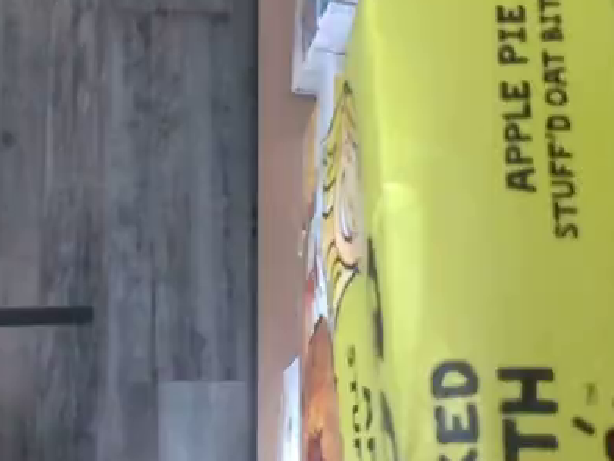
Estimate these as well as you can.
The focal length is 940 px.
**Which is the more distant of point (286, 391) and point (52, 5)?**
point (52, 5)

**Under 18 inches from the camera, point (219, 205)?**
nope

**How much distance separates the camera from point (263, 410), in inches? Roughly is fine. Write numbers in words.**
thirty-six inches

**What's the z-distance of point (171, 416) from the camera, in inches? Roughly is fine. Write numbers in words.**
thirty-eight inches

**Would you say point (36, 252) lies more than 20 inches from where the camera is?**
yep

